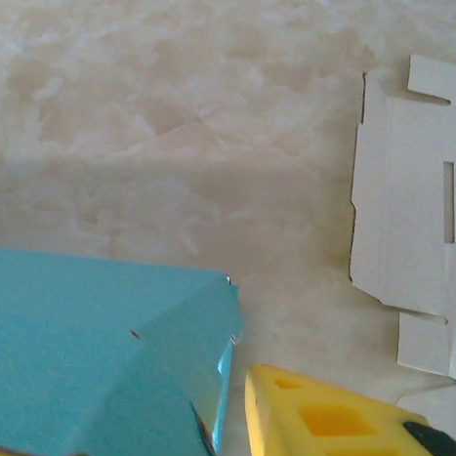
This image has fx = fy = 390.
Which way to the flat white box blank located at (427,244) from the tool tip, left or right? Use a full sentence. To reach the flat white box blank located at (427,244), the hand has to go right.
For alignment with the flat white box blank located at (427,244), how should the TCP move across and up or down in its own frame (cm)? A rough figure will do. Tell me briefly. The gripper should go 13 cm right and 2 cm down.
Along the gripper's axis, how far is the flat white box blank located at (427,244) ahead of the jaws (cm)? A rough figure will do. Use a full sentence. The flat white box blank located at (427,244) lies ahead of the gripper tips, along the gripper axis, by 11 cm.
